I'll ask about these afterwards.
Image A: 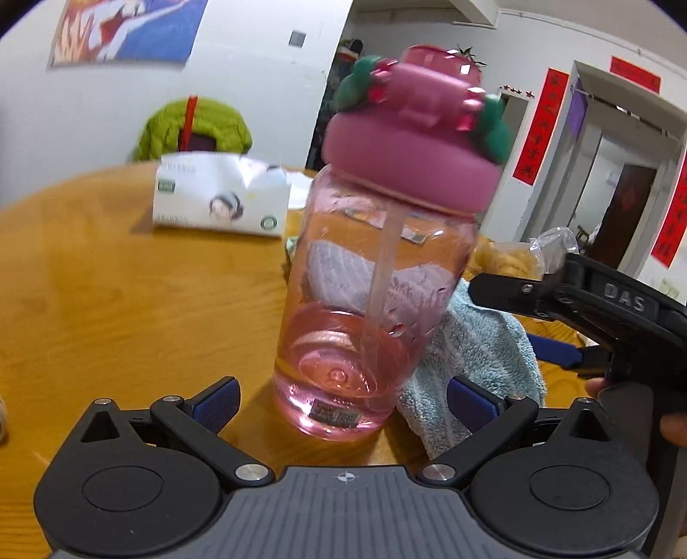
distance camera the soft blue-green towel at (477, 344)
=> roughly 15.0 cm
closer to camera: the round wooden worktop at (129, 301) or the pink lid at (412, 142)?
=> the pink lid
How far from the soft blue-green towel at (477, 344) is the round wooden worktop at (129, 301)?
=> roughly 23.7 cm
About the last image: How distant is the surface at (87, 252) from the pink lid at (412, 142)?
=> roughly 31.0 cm
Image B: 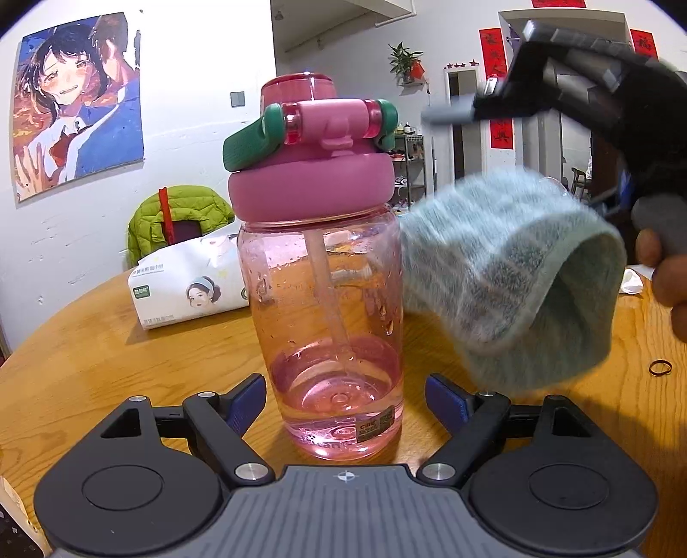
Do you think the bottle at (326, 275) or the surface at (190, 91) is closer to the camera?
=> the bottle at (326, 275)
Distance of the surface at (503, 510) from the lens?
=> roughly 4.4 cm
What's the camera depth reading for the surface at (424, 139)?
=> roughly 258.8 cm
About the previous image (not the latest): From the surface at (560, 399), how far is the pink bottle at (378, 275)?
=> roughly 25.5 cm
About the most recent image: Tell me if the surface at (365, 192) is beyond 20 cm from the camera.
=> no
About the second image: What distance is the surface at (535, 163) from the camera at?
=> roughly 268.6 cm
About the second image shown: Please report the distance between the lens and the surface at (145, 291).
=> roughly 29.3 cm
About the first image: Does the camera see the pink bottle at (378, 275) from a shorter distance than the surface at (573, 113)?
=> yes
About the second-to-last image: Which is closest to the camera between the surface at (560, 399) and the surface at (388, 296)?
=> the surface at (388, 296)
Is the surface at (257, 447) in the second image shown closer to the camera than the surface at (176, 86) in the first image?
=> yes
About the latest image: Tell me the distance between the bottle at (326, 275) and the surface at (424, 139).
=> roughly 297.1 cm
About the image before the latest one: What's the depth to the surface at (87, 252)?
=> roughly 23.0 cm
